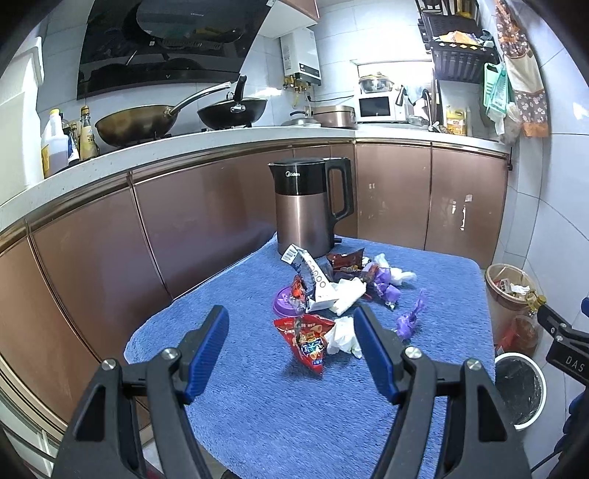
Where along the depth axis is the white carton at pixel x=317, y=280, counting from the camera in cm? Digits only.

37.5

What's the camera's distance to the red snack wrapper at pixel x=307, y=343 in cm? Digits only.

26.7

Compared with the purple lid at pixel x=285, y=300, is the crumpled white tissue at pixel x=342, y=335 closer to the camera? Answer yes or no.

yes

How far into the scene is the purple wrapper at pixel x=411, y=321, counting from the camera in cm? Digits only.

29.6

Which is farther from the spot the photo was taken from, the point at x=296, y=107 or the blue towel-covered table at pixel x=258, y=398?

point at x=296, y=107

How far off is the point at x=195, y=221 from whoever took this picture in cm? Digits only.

51.8

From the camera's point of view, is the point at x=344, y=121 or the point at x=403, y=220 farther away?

point at x=344, y=121

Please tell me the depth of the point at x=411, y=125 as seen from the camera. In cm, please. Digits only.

130.0

